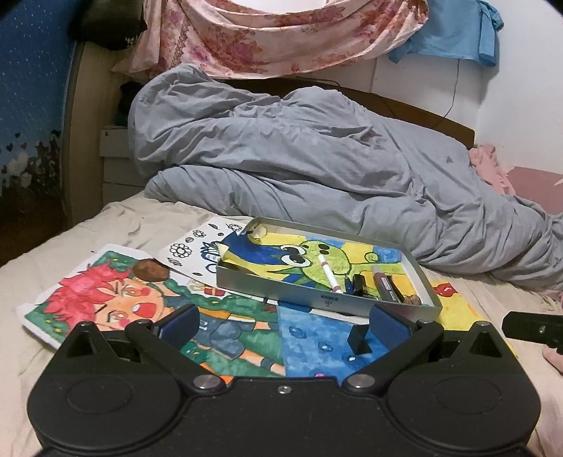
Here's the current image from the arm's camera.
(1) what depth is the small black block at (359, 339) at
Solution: roughly 11.5in
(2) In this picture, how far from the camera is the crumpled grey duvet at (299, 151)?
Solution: roughly 24.5in
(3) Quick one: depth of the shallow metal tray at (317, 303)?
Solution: roughly 14.3in
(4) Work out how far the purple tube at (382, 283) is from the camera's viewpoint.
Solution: roughly 16.4in
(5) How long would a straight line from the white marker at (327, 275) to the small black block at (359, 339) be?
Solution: roughly 6.4in
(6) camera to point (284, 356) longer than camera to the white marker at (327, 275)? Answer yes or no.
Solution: no
